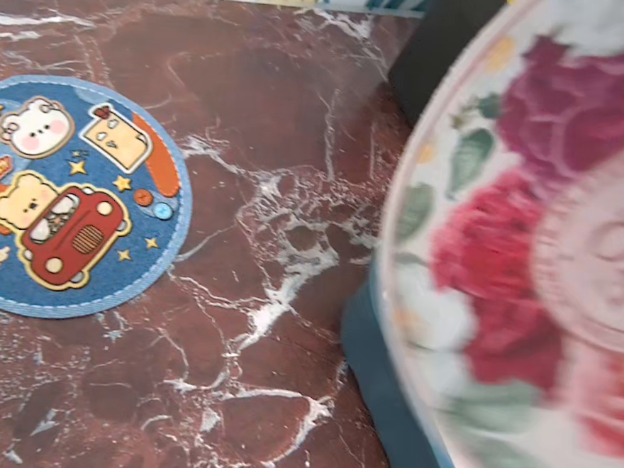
**Tell me which of the spot at pixel (352,366) and the spot at pixel (179,93) sits nearer to the lens.**
The spot at pixel (352,366).

**does the spot at pixel (208,0) exceed 0.7 metres in distance from the camera
(Y/N)**
N.

**Tell me if the spot at pixel (199,113) is beyond 0.27 metres from the camera. (Y/N)**
Y.

**Tell me how far into the scene the spot at pixel (1,223) sits, measured from the camera. Roughly is fine.**
Roughly 0.27 metres.

**Is the spot at pixel (618,156) less than 0.09 metres from the camera? (Y/N)**
N.

